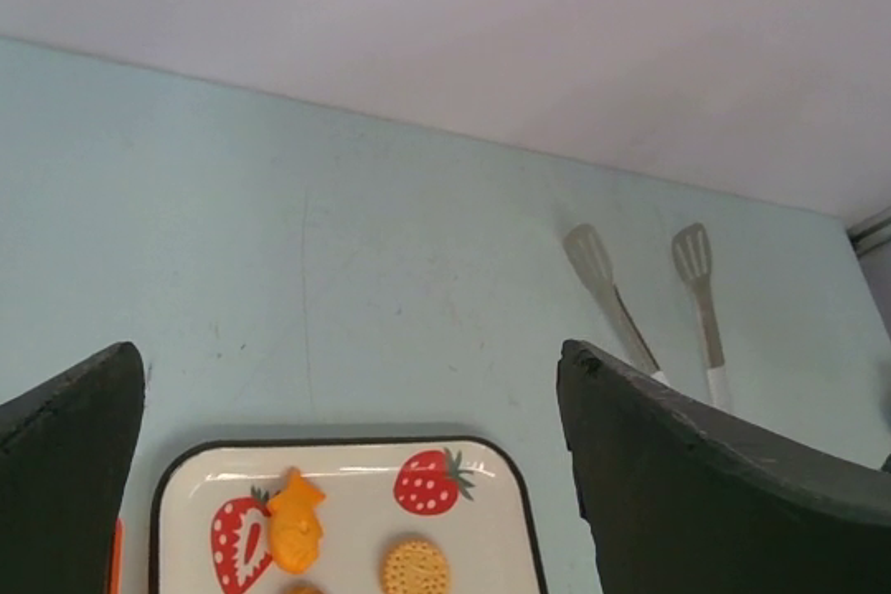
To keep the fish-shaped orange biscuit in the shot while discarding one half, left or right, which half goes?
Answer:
right
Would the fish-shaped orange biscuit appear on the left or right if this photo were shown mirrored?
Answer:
right
